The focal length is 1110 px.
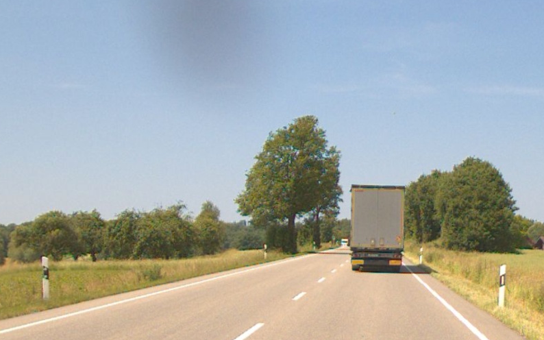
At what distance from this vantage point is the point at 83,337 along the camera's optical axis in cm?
1741

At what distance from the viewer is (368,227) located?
169ft

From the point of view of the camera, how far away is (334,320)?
2099 centimetres

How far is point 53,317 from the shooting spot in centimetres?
2147

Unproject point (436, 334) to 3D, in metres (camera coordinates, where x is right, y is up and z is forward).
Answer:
(2.67, -2.57, 17.82)

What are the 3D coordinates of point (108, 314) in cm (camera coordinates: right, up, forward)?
(-324, -275, 2253)

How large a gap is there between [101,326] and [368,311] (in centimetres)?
683

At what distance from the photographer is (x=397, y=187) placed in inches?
2026

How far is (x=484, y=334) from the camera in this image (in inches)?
711

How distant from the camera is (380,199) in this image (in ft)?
170

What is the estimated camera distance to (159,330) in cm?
1864

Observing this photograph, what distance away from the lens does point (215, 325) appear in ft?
64.9

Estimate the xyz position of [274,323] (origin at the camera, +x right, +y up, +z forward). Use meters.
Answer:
(0.04, -2.64, 19.90)
